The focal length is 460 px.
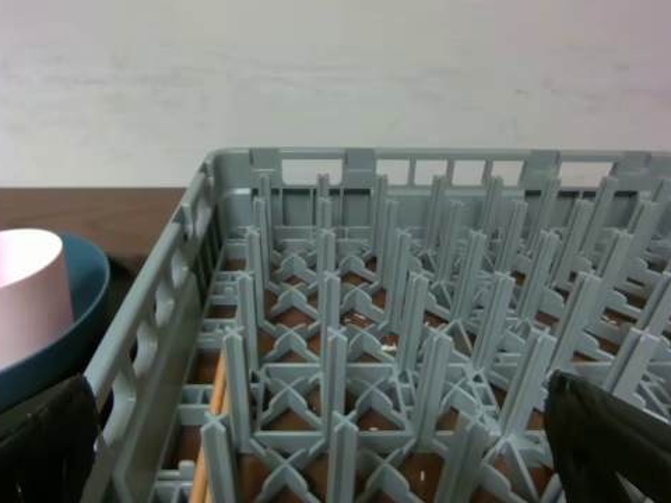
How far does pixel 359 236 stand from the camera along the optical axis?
47.8cm

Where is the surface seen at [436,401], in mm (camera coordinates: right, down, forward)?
(57, 85, 258)

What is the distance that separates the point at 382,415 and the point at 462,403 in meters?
0.050

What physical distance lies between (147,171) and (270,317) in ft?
1.082

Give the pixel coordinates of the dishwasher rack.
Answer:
[429, 280]

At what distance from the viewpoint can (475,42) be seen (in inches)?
20.77

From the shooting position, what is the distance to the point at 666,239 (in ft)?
1.569

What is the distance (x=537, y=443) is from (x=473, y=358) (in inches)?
2.61

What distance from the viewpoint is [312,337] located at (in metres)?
0.346

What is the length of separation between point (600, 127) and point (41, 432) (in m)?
0.667

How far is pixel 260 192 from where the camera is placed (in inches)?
17.48

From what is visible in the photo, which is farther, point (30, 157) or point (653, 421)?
point (30, 157)

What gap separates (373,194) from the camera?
0.458 meters

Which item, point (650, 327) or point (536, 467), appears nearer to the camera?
point (536, 467)

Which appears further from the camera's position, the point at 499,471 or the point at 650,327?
the point at 650,327

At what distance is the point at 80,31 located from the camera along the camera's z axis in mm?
495

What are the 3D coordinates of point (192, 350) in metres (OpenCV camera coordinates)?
(-0.102, 0.070, 0.317)

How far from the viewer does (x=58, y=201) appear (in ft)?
1.802
